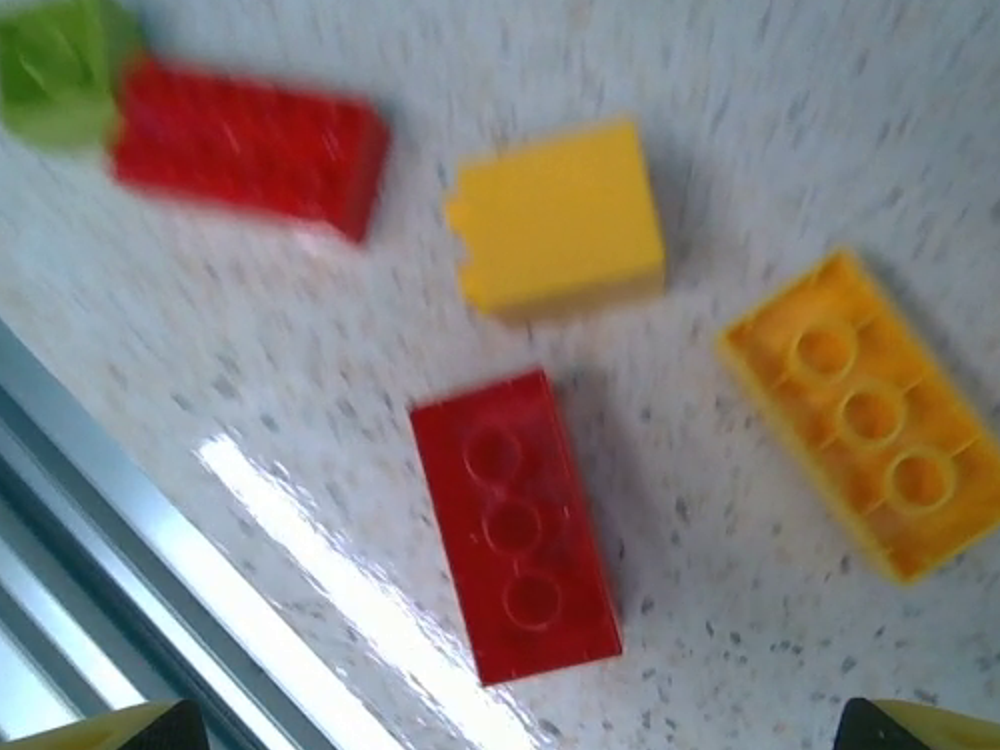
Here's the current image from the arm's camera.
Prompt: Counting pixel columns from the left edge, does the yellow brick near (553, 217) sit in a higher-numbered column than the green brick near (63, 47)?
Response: Yes

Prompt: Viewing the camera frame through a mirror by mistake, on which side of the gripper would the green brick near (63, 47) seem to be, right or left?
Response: Right

